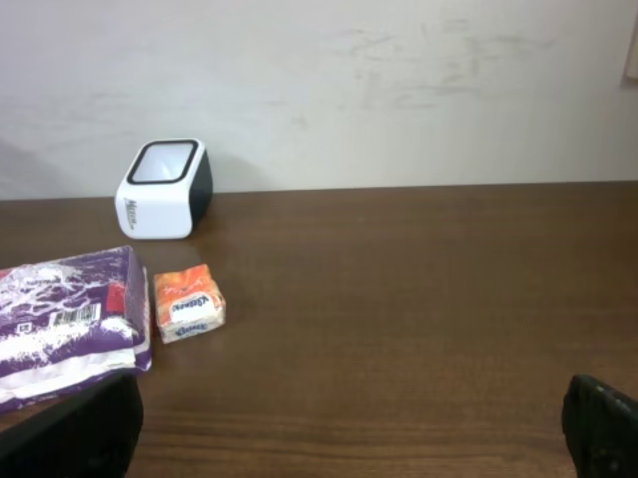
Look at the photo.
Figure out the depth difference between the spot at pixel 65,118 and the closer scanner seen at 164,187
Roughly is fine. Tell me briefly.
112 mm, approximately.

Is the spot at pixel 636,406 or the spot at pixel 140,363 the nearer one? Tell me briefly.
The spot at pixel 636,406, by the look of it.

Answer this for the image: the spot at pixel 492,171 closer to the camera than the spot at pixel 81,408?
no

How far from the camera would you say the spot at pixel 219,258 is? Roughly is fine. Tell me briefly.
Approximately 490 mm.

